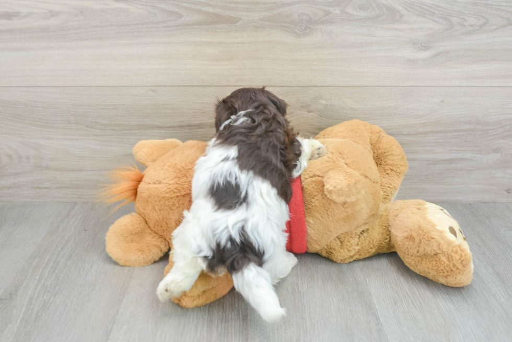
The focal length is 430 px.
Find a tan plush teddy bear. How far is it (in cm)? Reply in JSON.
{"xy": [323, 203], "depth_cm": 59.6}
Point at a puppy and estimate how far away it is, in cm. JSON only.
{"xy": [243, 202], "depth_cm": 52.0}
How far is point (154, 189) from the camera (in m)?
0.61
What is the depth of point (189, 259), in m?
0.53
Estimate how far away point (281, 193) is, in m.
0.55
